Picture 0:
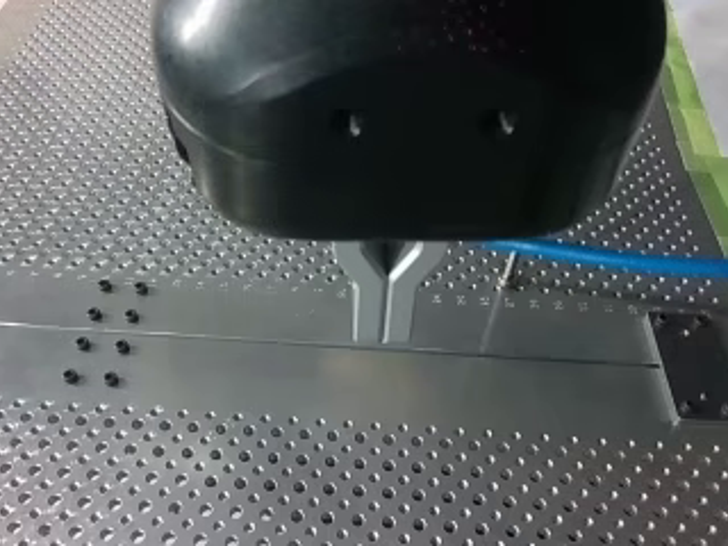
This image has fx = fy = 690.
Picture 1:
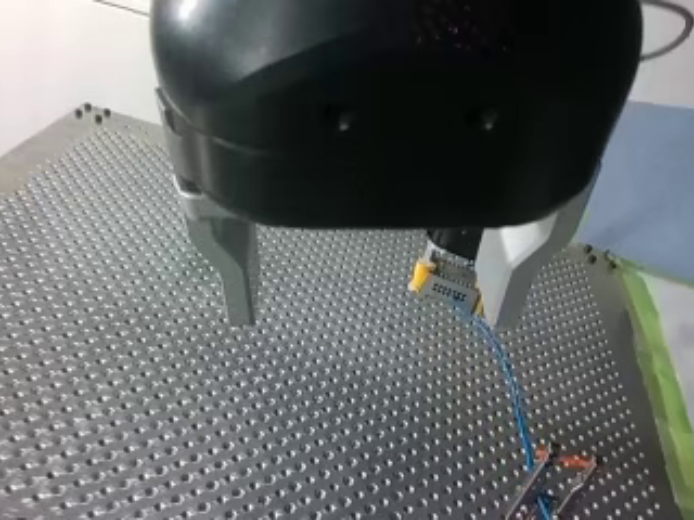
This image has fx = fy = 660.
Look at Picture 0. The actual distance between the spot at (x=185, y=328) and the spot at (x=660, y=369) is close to 37cm.
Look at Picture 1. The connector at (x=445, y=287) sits 54cm from the camera.
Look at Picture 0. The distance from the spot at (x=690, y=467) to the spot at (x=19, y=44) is 81cm.
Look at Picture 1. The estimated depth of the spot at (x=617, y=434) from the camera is 65cm.
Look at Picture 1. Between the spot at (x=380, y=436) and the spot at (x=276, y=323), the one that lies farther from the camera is the spot at (x=276, y=323).
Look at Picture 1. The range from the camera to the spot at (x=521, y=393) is 67cm.
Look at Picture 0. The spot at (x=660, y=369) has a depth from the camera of 54cm.
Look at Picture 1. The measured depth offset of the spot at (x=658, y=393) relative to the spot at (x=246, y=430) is 19cm.
